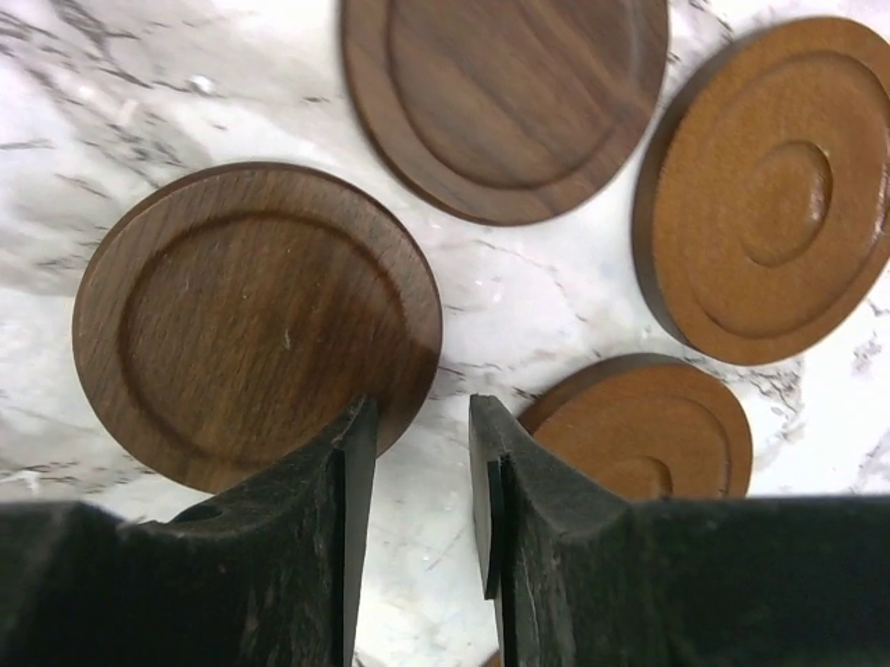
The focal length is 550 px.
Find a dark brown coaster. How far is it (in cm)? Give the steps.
Location: (761, 242)
Edges: (762, 34), (762, 363)
Apparent span = 363 − 34 = 329 px
Physical span ≈ 10.5 cm
Depth = focal length × physical span / apparent span = 550 × 10.5 / 329 = 17.6 cm
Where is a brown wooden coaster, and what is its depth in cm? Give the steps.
Location: (257, 298)
Edges: (77, 362), (431, 278)
Apparent span = √((431 − 77)² + (362 − 278)²) = 364 px
Physical span ≈ 8.7 cm
Depth = focal length × physical span / apparent span = 550 × 8.7 / 364 = 13.1 cm
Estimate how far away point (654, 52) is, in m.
0.15
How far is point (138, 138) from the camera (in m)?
0.12
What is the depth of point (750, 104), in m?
0.16
